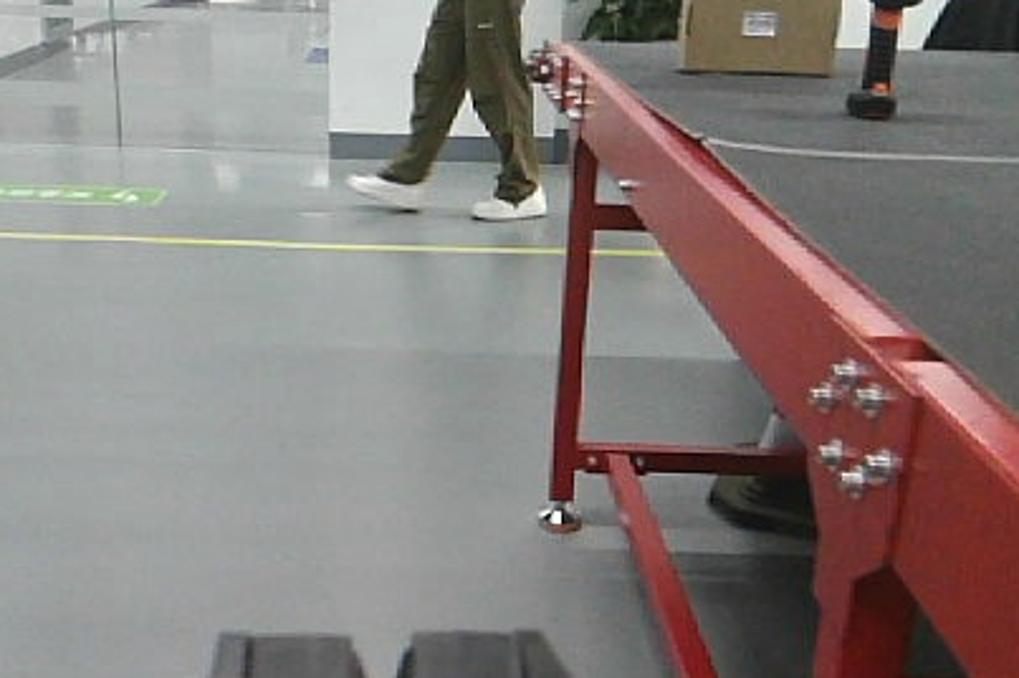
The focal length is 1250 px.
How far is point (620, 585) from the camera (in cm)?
197.9
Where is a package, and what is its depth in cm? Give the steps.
Location: (744, 18)
Edge pixels: (681, 19), (837, 25)
Size in the image = sqrt((837 - 681)**2 + (25 - 19)**2) = 156 px
Real size ~ 23.1 cm
Depth = focal length * real size / size in the image = 1250 * 23.1 / 156 = 185.1 cm
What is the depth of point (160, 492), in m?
2.26
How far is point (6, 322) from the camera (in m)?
3.16
